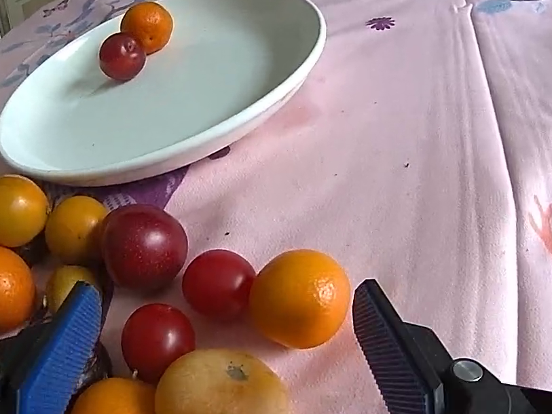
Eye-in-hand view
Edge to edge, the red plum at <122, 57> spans 3.7 centimetres.
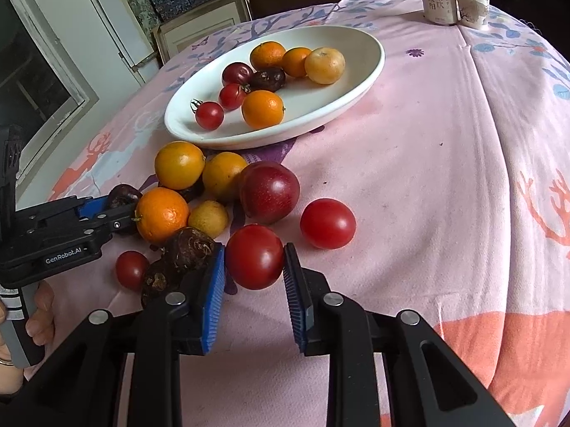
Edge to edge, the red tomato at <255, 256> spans 2.6 centimetres.
